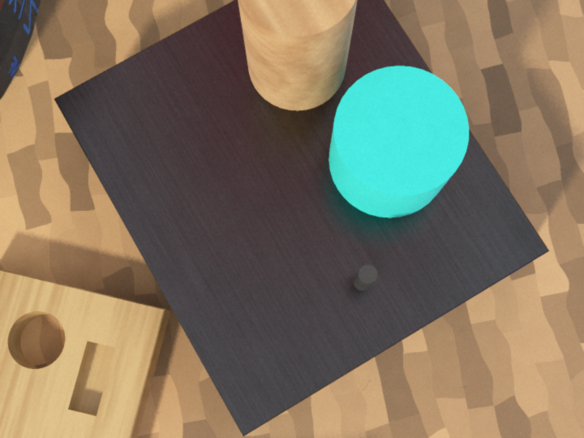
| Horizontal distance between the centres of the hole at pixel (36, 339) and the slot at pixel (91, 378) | 0.027m |
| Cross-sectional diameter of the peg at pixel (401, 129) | 0.045m |
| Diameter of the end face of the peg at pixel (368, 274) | 0.006m |
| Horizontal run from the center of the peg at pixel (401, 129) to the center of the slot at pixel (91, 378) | 0.142m |
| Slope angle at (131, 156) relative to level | 0 degrees |
